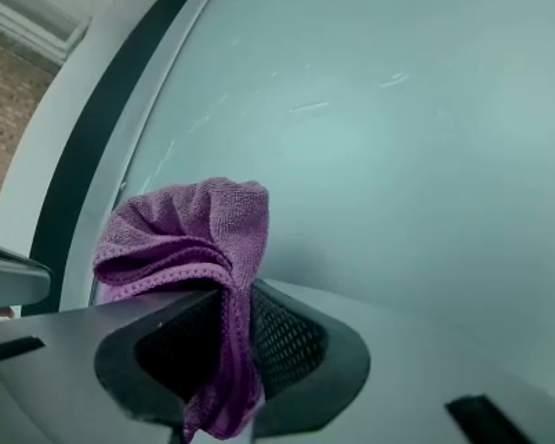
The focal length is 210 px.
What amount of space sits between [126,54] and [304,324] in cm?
49.9

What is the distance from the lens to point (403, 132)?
0.104 meters

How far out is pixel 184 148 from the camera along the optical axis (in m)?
0.216

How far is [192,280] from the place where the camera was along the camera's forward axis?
0.095m

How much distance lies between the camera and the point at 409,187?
3.91 inches

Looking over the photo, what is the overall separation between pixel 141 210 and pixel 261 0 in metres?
0.367

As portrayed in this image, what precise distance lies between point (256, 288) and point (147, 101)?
421 mm

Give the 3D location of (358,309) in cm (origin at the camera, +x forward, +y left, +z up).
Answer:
(10.7, -4.2, -4.5)

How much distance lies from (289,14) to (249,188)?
23.9 cm

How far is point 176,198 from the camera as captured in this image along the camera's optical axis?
103 millimetres

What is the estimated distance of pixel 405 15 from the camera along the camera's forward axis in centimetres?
10.7

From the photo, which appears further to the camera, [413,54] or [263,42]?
[263,42]

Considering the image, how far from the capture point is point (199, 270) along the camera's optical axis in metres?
0.096

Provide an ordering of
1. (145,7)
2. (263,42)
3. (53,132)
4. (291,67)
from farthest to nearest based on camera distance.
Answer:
(145,7), (53,132), (263,42), (291,67)

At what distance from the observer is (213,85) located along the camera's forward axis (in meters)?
0.219

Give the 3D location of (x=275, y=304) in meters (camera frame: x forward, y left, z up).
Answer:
(0.087, 0.000, -0.035)

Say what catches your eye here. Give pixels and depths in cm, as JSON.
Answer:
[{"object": "cloth", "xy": [189, 238], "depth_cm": 9.9}]

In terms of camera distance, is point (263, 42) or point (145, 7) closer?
point (263, 42)
